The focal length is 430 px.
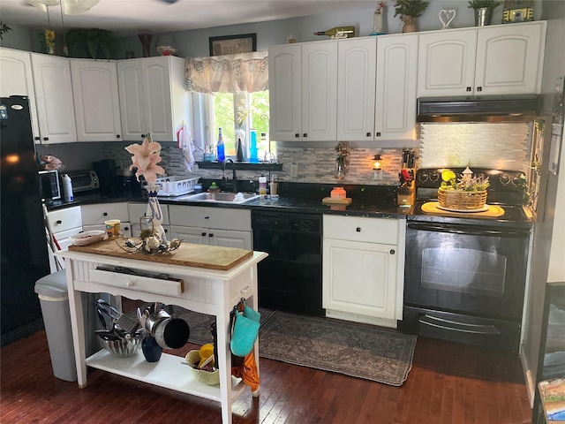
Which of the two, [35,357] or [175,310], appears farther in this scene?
[175,310]

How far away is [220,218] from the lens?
3.76 meters

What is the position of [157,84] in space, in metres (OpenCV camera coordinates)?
(-1.20, -1.23, 4.18)

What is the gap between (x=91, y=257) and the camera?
2375mm

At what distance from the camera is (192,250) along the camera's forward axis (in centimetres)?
233

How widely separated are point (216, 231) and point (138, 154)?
5.37 ft

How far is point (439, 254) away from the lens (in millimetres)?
3072

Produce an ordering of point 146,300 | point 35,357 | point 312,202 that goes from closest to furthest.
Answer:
point 146,300 → point 35,357 → point 312,202

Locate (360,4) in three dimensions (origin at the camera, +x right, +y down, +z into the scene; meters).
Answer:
(0.63, -1.67, 3.51)

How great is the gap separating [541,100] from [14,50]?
4.08 meters

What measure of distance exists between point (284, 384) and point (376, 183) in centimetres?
189

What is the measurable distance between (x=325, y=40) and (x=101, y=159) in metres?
2.81

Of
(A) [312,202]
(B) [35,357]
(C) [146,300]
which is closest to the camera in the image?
(C) [146,300]

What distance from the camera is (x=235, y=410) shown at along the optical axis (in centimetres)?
242

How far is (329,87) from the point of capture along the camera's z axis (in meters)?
3.52

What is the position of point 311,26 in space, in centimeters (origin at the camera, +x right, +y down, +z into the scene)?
(25, -163, 382)

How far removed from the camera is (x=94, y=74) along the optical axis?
423 centimetres

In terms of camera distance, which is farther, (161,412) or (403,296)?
(403,296)

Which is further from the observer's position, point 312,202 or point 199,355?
point 312,202

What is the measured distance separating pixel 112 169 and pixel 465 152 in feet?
11.5

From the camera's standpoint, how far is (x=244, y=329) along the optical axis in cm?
210

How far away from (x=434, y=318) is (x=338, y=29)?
2.37m

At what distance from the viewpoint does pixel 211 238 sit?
383 cm
